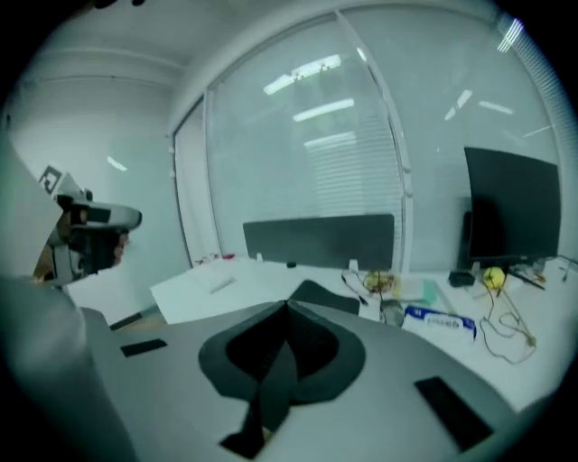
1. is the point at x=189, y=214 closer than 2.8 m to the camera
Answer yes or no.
yes
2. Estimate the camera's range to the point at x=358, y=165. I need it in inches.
20 in
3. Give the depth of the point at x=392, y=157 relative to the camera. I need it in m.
0.43 m
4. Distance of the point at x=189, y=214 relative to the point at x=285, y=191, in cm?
179 cm
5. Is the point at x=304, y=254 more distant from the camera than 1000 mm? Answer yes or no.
no
